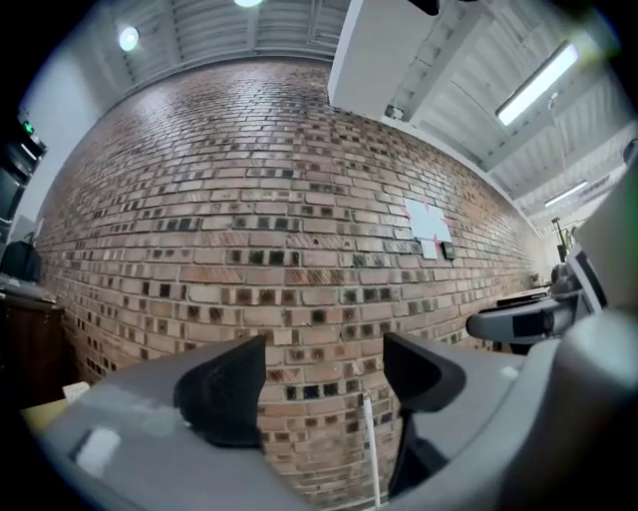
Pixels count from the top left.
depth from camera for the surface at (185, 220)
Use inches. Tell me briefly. The estimated depth of the surface at (185, 220) from the camera is 17.2 in.
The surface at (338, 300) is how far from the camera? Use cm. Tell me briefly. The surface at (338, 300) is at a depth of 47.3 cm.
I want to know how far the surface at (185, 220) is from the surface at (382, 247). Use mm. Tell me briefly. The distance separating the surface at (185, 220) and the surface at (382, 247) is roughly 756 mm.
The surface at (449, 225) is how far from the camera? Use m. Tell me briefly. From the lens, the surface at (449, 225) is about 0.700 m away.
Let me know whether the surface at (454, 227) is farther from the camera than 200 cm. No
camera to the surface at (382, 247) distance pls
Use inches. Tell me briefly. Looking through the camera, the surface at (382, 247) is about 22.0 in away.
